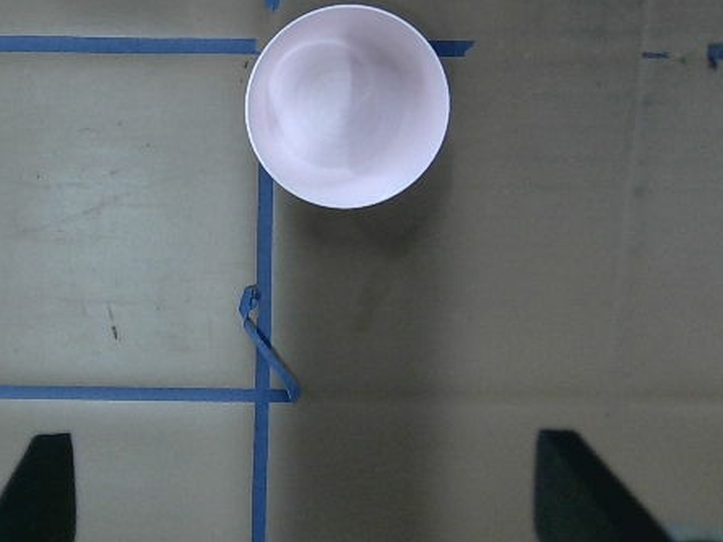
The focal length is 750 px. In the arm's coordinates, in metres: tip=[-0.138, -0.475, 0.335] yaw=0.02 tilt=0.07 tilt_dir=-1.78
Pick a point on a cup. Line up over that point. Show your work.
Cup: pixel (348, 103)
Where the gripper would land: (278, 183)
Error right in the image ≈ 0.046 m
Error up in the image ≈ 0.044 m
Image right, in the arm's axes = (cos(yaw), sin(yaw)) = (cos(0.02), sin(0.02)) = (1.000, 0.020)
Image up, in the arm's axes = (-sin(yaw), cos(yaw)) = (-0.020, 1.000)
Move = error right × image right + error up × image up = 0.046 × (1.000, 0.020) + 0.044 × (-0.020, 1.000) = (0.045, 0.045) m
New position = tip + move = (-0.138, -0.475) + (0.045, 0.045) = (-0.093, -0.430) m
Length of the move = √(0.045² + 0.045²) = 0.064 m
Lined up before the move (within 0.02 m)? 0.064 ≥ 0.02, so no
